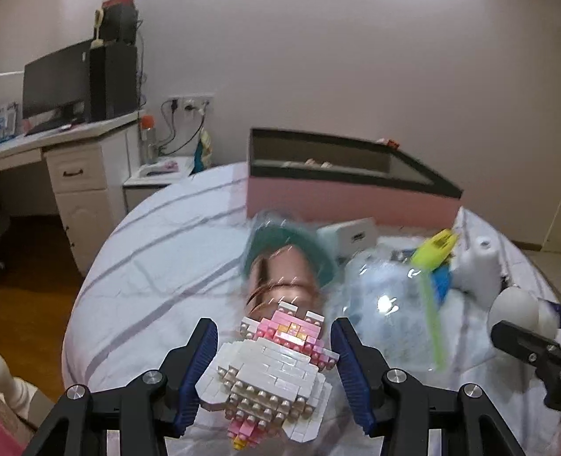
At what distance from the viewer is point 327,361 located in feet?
0.302

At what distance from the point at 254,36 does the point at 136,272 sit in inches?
54.25

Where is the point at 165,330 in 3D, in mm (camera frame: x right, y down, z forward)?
(-69, 60, 143)

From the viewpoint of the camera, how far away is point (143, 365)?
12.0cm

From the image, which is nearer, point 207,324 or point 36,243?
point 207,324

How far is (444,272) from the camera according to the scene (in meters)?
0.210

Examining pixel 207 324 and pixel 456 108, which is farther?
pixel 456 108

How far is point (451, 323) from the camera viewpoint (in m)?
0.171

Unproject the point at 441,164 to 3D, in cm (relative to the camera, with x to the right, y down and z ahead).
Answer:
(107.1, -44.7, 155.3)

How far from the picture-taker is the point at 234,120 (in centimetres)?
133.8

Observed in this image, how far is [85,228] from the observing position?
3.187 ft

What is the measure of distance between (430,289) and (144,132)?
1.387 metres

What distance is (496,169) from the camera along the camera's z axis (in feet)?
5.178

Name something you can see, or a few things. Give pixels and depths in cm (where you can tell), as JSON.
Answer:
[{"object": "striped table", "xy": [155, 263], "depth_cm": 19.6}, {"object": "desk", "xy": [35, 154]}]

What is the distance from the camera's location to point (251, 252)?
17.5 cm

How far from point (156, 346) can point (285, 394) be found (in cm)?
10.0

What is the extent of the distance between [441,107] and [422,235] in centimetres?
155.7

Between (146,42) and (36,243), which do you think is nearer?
(146,42)
